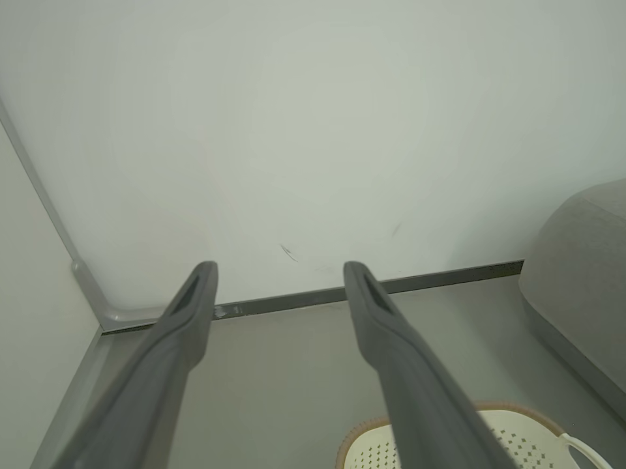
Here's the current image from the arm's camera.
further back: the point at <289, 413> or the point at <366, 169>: the point at <366, 169>
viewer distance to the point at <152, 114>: 646 mm
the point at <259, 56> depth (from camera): 622 mm
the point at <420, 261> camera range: 908 mm
